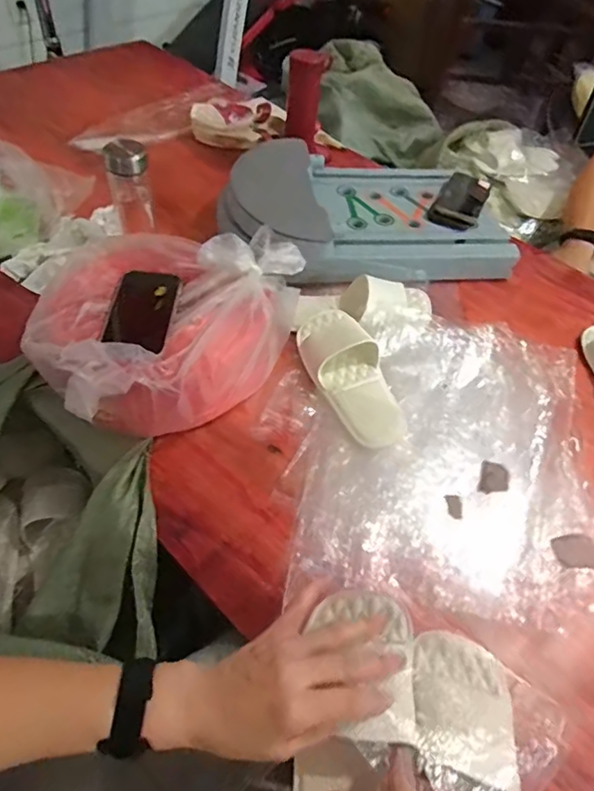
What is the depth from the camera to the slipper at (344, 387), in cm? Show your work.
Edges: (311, 316), (396, 443)
True size parallel to the image plane ≈ 22.5 cm
Size in pixels = √((396 − 311)² + (443 − 316)²) = 153 px
Focal length ≈ 520 px
Depth = focal length × true size / size in pixels = 520 × 22.5 / 153 = 76.5 cm
